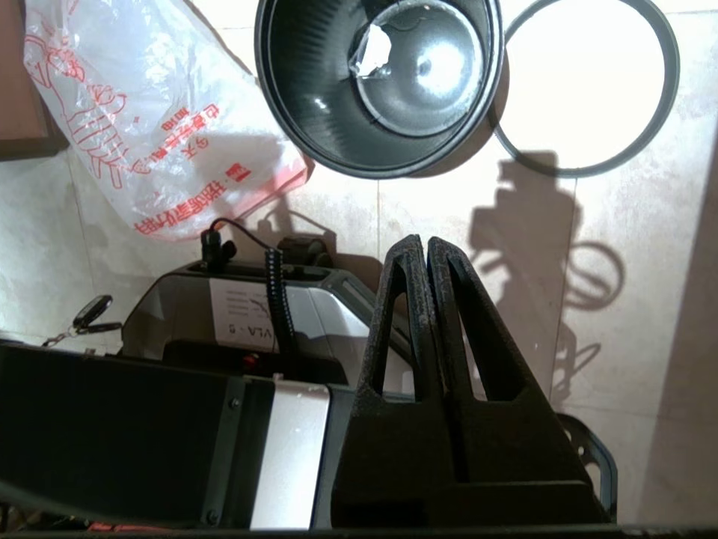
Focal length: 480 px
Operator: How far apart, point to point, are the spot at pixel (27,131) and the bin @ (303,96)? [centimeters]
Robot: About 57.9cm.
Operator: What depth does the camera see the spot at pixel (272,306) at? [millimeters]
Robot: About 598mm.
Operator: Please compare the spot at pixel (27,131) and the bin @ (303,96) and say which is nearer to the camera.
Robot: The bin @ (303,96).
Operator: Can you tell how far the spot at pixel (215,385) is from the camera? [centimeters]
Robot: About 42.6cm.
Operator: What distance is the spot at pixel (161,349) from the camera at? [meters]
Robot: About 0.695m.
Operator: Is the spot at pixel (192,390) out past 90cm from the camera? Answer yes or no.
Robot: No.
